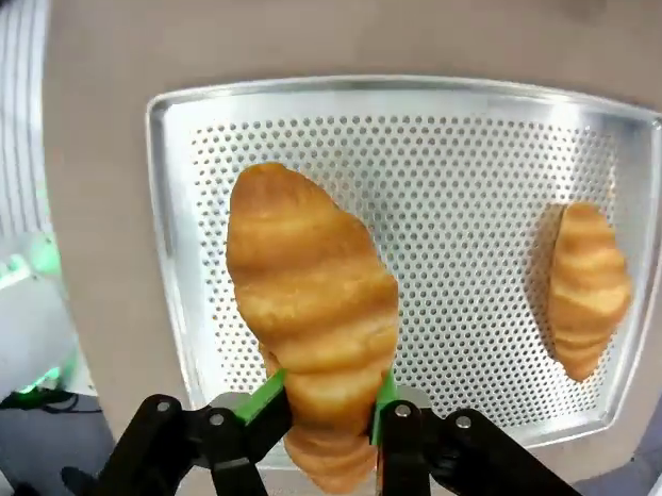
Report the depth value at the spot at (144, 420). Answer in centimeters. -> 9
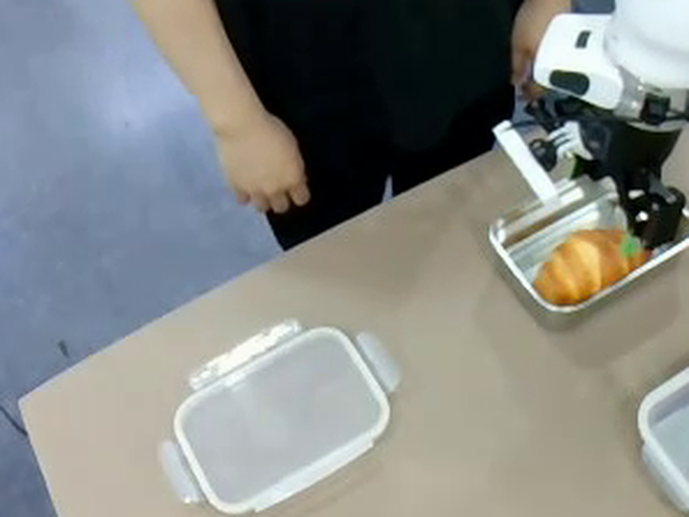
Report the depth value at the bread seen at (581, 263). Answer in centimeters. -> 77
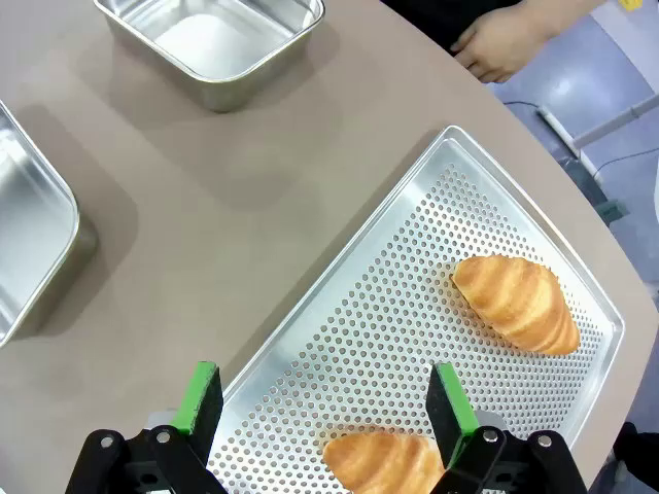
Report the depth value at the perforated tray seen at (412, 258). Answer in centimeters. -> 28
